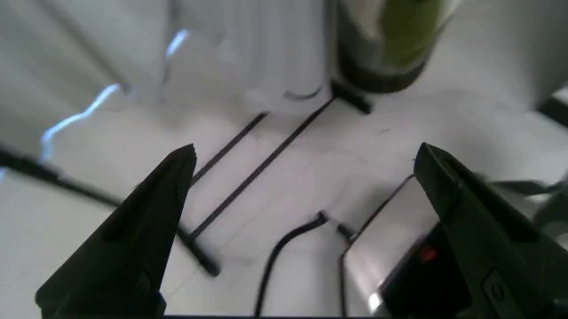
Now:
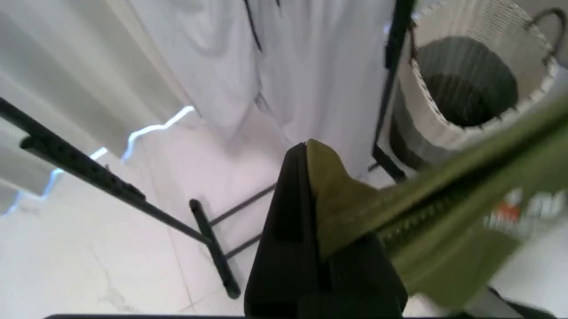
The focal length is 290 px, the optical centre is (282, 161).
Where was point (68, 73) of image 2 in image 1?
out of view
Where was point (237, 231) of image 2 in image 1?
[200, 204]
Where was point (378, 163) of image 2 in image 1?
[335, 96]
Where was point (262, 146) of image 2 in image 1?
[205, 108]
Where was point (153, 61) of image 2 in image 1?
[42, 29]
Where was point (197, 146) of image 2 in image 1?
[130, 126]
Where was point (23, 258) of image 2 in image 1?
out of view
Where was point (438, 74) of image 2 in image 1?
out of view
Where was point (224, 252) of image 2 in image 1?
[190, 231]
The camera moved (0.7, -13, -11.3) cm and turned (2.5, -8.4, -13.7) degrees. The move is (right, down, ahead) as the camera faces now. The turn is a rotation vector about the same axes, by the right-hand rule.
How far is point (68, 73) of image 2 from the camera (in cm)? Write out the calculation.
Same point in image 1: out of view, so can't triangulate
Depth by eye: about 98.9 cm
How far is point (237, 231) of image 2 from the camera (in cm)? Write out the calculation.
Same point in image 1: (200, 204)
Lens distortion: small
Corrected for the turn = (200, 204) rotated by (-2.5, 8.4, 13.7) degrees = (235, 200)
Shift in y = 200 - 231 = -31 px
Pixels from centre = 200 - 161 = 39 px
Depth = (focal length * move down - pixels from centre * move ahead) / shift = (290 * (-13) - 39 * (-11.3)) / (-31) = (-3770 - (-440.7)) / (-31) = -3329.3 / (-31) = 107.4 cm
